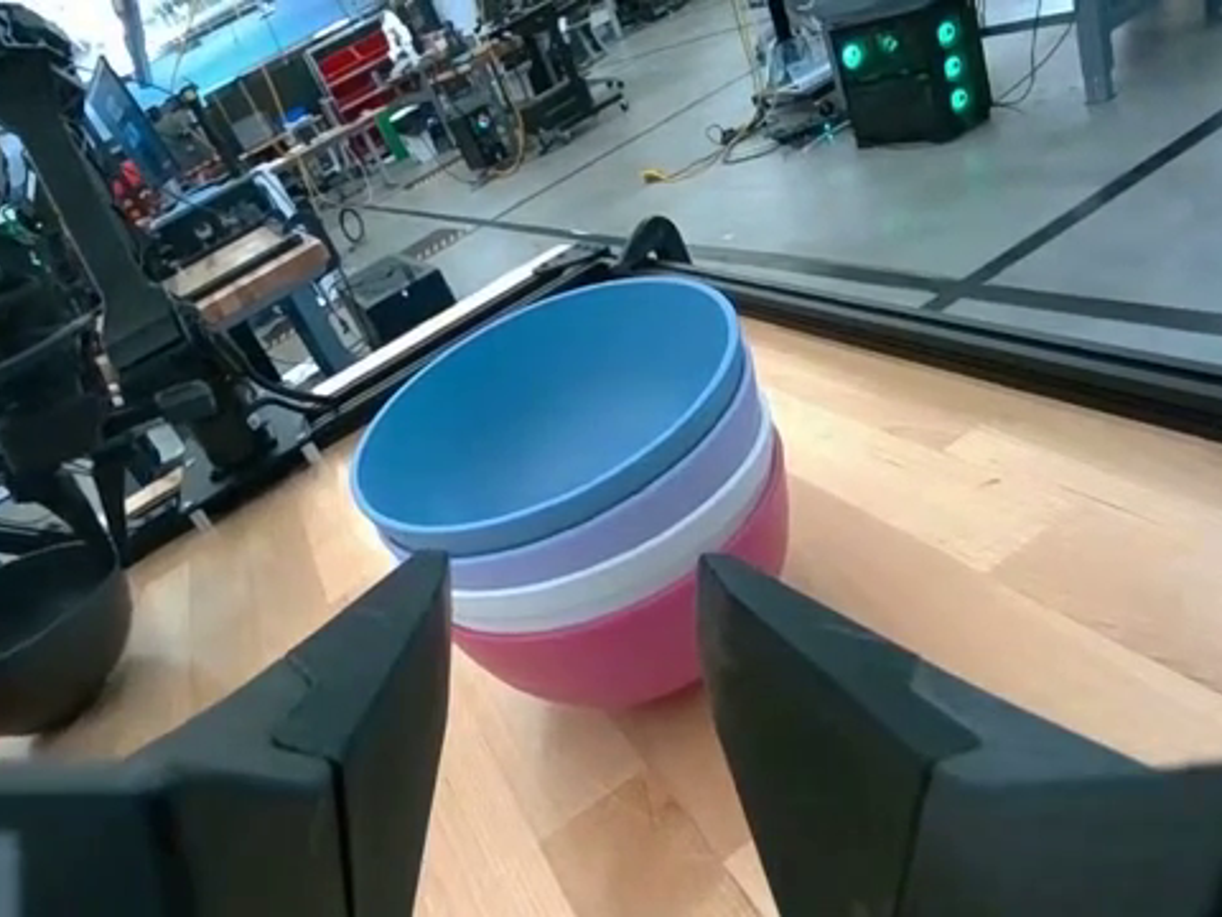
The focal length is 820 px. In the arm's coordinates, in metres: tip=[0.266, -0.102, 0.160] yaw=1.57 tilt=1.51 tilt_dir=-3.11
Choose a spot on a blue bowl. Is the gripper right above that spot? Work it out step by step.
Blue bowl: pixel (563, 419)
Spot straight below the gripper: below the picture
Offset right in the picture ≈ -0.021 m
Offset up in the picture ≈ 0.252 m
Picture right, in the arm's axes = (cos(yaw), sin(yaw)) = (cos(1.57), sin(1.57)) = (0.001, 1.000)
Picture up, in the arm's axes = (-sin(yaw), cos(yaw)) = (-1.000, 0.001)
Move = offset right · picture right + offset up · picture up = -0.021 · (0.001, 1.000) + 0.252 · (-1.000, 0.001) = (-0.252, -0.021) m
Goal = tip + move = (0.266, -0.102) + (-0.252, -0.021) = (0.014, -0.123) m
Distance to move = √((-0.252)² + (-0.021)²) = 0.253 m
Lined up (within 0.02 m)? 0.253 ≥ 0.02, so no
